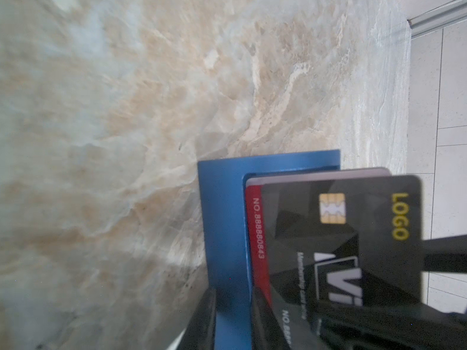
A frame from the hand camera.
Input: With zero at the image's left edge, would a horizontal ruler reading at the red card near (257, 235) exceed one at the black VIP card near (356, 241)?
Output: no
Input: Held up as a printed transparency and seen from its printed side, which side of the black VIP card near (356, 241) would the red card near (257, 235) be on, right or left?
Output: left
